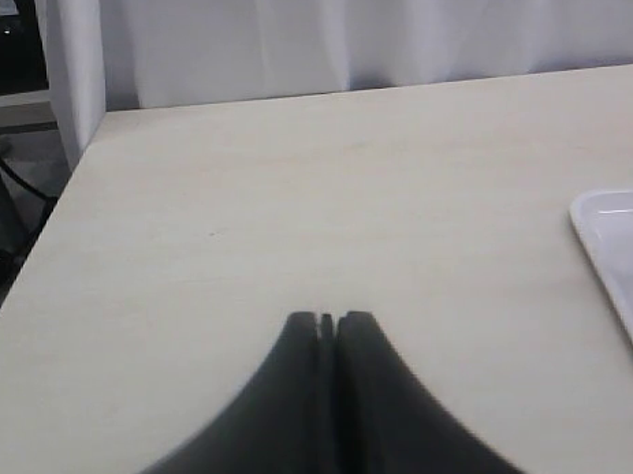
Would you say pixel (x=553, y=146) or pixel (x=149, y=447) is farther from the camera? pixel (x=553, y=146)
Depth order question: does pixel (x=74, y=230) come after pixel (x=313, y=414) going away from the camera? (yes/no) yes
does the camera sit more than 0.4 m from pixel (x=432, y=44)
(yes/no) yes
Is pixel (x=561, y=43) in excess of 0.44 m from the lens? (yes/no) yes
